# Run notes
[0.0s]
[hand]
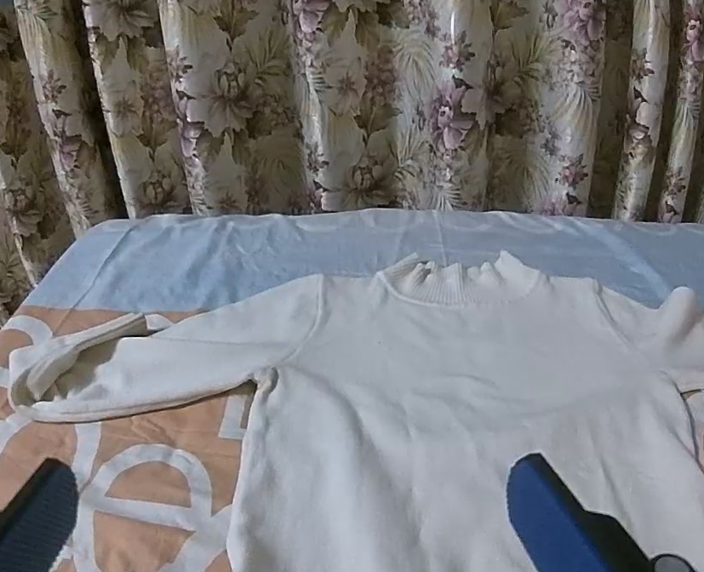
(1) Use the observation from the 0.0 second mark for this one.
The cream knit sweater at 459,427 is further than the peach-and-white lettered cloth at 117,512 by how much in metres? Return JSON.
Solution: {"answer_m": 0.07}
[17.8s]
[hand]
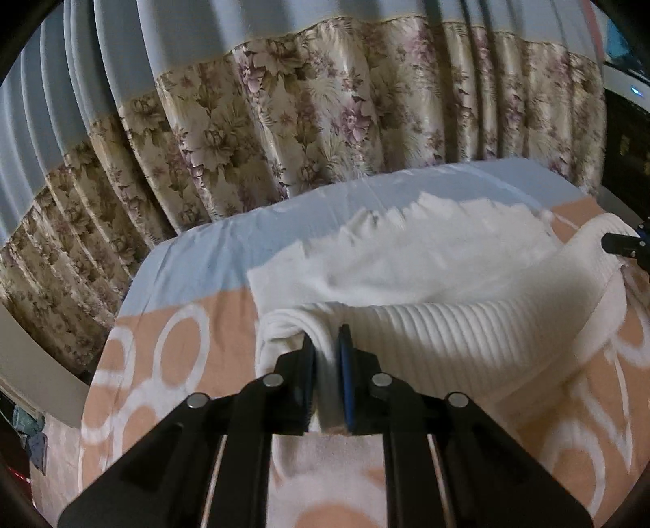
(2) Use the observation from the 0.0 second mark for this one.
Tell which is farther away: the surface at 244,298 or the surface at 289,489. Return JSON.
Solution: {"answer": "surface at 244,298"}
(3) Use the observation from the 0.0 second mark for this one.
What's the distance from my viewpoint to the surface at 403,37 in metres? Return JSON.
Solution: {"answer_m": 0.83}
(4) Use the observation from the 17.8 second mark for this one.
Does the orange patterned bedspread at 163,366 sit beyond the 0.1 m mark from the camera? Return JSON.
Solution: {"answer": true}
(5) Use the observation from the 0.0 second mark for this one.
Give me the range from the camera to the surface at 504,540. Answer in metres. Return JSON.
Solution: {"answer_m": 0.31}
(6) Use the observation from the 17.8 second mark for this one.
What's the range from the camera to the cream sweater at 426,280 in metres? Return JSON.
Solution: {"answer_m": 0.26}
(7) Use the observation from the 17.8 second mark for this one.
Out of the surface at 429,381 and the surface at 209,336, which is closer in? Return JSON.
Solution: {"answer": "surface at 429,381"}
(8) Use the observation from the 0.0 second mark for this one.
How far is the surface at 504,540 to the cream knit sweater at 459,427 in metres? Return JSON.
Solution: {"answer_m": 0.11}
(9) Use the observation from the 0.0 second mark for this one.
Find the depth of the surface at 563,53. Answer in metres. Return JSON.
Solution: {"answer_m": 0.75}
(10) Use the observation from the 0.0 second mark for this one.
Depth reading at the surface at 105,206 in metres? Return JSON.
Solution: {"answer_m": 0.92}
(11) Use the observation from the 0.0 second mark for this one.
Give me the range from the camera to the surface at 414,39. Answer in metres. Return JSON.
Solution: {"answer_m": 0.81}
